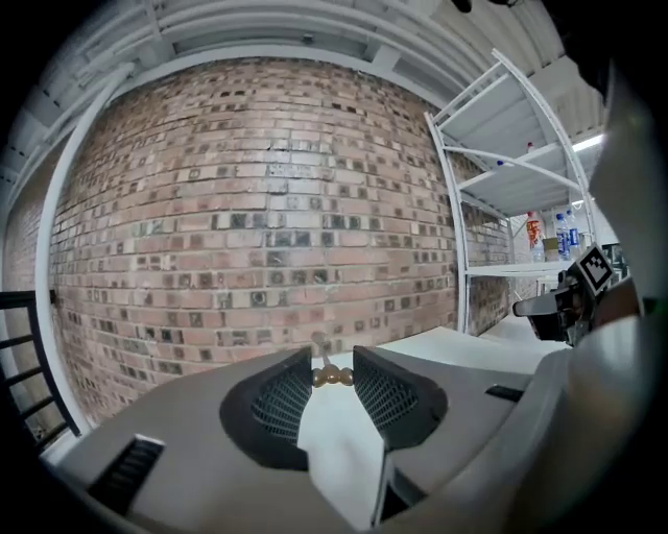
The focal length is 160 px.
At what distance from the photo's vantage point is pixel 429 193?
673mm

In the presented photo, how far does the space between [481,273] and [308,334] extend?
0.777m

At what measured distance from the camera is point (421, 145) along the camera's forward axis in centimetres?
69.4

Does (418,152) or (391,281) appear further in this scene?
(418,152)

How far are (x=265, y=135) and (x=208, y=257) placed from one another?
49.5 cm

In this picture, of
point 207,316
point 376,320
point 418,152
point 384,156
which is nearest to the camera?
point 207,316

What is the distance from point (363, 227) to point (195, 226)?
57.3 centimetres

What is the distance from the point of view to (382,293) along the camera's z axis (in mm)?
566

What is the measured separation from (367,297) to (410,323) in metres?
0.242

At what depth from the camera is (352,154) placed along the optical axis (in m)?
0.566

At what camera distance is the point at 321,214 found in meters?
0.519

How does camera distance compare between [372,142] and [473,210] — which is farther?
[473,210]

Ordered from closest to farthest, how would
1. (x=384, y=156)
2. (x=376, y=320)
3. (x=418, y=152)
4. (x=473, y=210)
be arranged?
(x=376, y=320), (x=384, y=156), (x=418, y=152), (x=473, y=210)

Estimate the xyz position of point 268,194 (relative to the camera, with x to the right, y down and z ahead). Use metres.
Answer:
(-0.218, -0.234, 0.472)

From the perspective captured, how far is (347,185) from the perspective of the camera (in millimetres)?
551

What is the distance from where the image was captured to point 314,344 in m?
0.487

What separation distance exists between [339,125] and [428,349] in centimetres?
97.0

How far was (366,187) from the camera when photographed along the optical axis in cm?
57.4

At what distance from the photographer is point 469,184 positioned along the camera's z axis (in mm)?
588

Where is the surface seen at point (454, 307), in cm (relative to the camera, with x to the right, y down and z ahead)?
(61.9, 21.7, 68.7)

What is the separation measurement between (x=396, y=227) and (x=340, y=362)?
53.3 cm

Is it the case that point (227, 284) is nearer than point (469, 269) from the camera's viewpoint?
Yes

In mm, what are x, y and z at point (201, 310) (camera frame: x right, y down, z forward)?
(-413, 140, 395)
